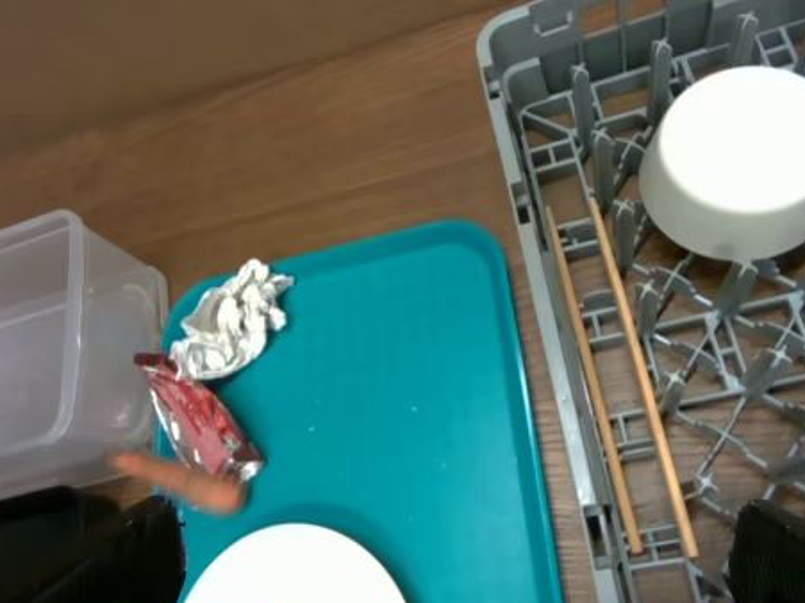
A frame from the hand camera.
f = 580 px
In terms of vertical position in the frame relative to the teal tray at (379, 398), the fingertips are further down.
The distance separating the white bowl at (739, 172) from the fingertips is 30 cm.
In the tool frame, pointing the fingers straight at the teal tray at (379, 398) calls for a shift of 6 cm to the left and 17 cm down.
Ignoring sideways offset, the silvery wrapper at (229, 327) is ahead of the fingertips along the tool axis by 34 cm.
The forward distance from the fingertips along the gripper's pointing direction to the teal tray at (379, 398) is 30 cm.
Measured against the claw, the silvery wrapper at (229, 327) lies left.
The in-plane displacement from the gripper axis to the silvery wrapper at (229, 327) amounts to 18 cm to the left and 13 cm down.
